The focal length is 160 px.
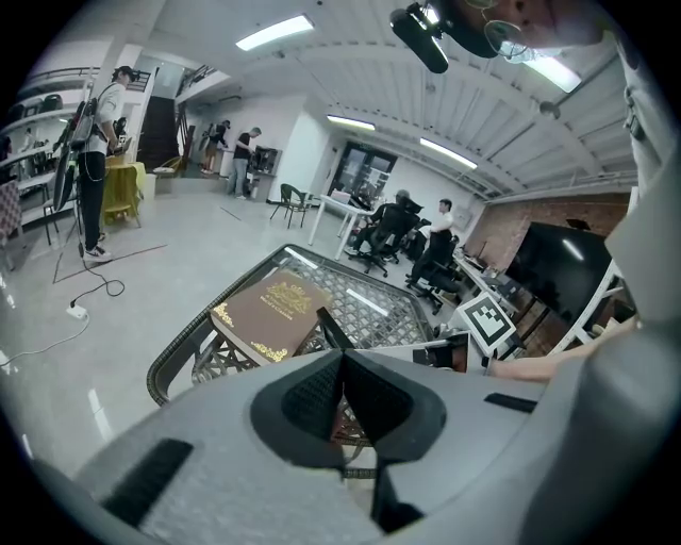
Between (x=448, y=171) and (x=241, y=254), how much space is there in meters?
5.115

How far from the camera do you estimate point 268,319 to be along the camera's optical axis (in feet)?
0.828

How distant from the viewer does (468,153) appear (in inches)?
90.16

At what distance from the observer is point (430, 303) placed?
7.690 ft

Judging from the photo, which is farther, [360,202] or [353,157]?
[353,157]

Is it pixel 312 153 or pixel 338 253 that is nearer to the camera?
pixel 338 253

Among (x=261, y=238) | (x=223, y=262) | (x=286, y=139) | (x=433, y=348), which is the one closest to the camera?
(x=433, y=348)

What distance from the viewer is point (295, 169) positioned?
3.609 meters

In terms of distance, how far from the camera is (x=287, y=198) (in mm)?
2596

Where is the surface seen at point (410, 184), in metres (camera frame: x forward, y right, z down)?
(4.103, 2.012, -2.485)

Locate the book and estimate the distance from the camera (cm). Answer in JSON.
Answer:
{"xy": [270, 312], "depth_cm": 26.7}

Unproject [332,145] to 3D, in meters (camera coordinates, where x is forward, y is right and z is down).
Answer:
(4.133, -0.237, -3.794)

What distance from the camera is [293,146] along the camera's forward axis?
3.125 m

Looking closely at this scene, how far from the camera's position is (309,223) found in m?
3.360

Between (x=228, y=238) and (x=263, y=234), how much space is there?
519mm

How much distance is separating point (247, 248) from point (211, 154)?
3994 mm

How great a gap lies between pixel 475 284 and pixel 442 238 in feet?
4.641

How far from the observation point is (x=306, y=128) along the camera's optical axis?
10.055ft
